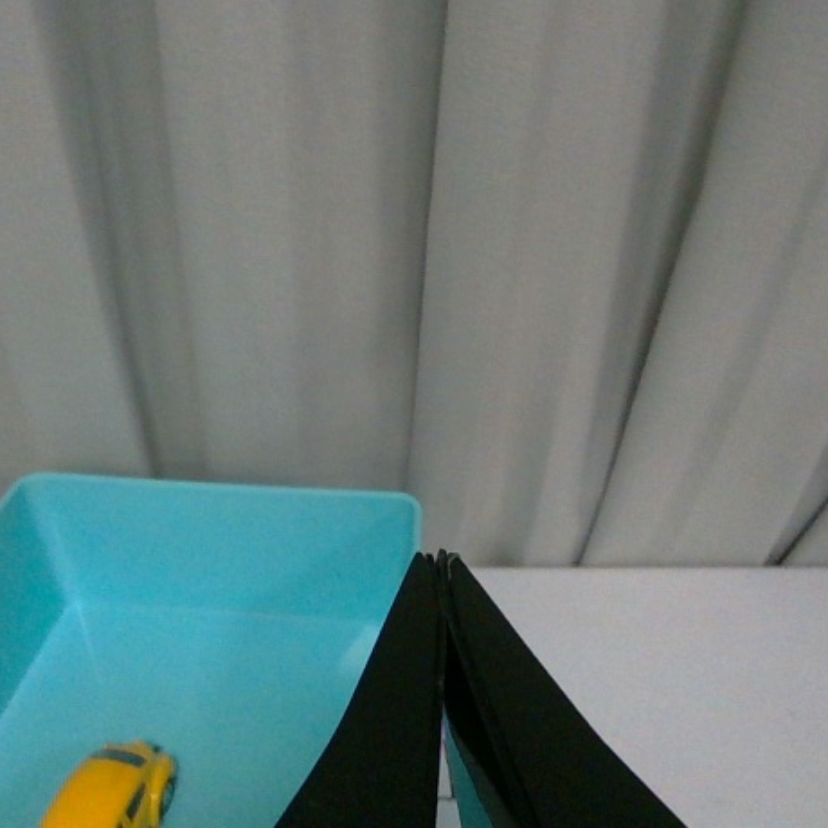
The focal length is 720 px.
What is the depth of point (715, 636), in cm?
47.4
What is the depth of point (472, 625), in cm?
8.2
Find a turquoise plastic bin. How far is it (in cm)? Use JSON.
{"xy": [200, 620], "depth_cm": 47.4}
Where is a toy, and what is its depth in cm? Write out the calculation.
Pixel: (125, 783)
Edges: (63, 784), (171, 784)
Size in the image = 171 - 63 = 108 px
Physical size ~ 5.3 cm
Distance = focal length * physical size / size in the image = 720 * 5.3 / 108 = 35.3 cm
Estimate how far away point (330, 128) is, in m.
0.337
